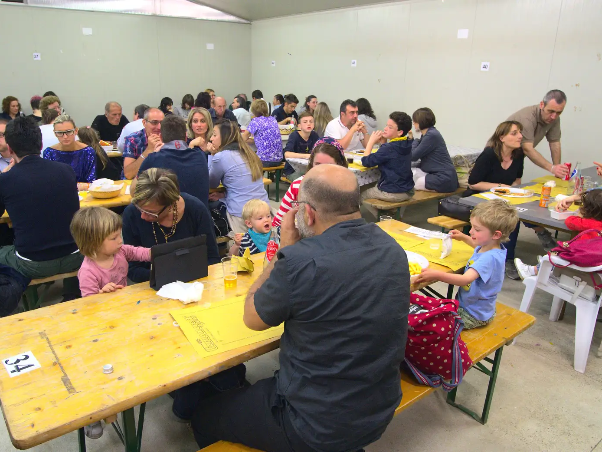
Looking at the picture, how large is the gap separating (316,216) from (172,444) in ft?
4.99

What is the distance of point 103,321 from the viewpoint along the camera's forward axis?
1859 mm

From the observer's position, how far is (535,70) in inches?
257

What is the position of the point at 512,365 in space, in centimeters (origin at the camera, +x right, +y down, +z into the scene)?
(145, 96, 311)

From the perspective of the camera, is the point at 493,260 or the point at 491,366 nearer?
the point at 493,260

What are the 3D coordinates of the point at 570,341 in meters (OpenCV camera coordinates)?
(2.03, 0.87, 3.41)

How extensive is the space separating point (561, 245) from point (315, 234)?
2.23m

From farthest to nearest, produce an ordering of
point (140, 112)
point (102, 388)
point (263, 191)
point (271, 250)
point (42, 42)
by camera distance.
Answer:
point (42, 42) > point (140, 112) > point (263, 191) > point (271, 250) > point (102, 388)

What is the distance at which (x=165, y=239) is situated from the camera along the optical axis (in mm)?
2704

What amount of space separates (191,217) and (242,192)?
1.42 meters

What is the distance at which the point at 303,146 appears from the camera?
6102 millimetres

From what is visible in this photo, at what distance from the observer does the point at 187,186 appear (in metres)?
3.72

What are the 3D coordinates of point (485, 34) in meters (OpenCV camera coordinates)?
(2.82, -2.94, 6.95)

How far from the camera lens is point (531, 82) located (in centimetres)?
659

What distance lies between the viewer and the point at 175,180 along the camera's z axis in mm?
2586

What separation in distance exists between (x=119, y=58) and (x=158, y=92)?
1.06 m

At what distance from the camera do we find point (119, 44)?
9756 mm

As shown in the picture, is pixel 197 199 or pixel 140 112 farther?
pixel 140 112

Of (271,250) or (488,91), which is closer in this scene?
(271,250)

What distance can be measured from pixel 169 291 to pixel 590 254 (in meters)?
2.60

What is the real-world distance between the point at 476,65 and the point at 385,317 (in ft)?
22.2

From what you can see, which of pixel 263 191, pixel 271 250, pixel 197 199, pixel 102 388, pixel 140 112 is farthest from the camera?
pixel 140 112

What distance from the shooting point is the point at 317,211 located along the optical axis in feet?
5.47
